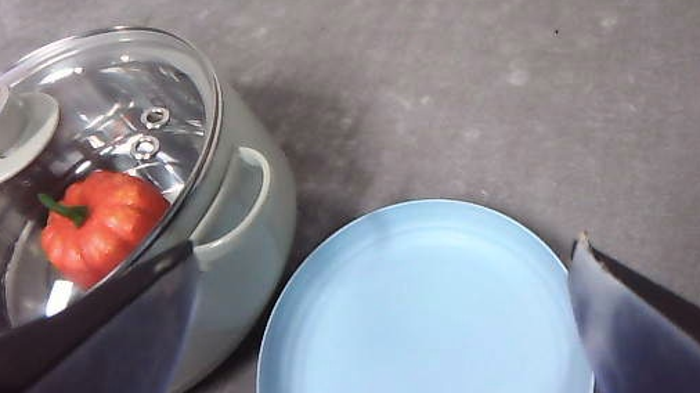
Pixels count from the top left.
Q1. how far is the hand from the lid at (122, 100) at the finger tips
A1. That's about 15.3 in.

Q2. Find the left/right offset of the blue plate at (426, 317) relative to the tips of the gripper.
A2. From here, 1.1 in to the right.

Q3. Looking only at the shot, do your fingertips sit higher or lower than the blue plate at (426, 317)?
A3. In the shot, the fingertips appear higher than the blue plate at (426, 317).

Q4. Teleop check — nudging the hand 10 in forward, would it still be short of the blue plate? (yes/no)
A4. no

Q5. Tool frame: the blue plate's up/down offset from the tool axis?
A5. Around 7.0 in down, I think.

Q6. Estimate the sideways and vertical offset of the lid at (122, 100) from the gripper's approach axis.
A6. Shift 7.6 in to the left and 2.8 in down.

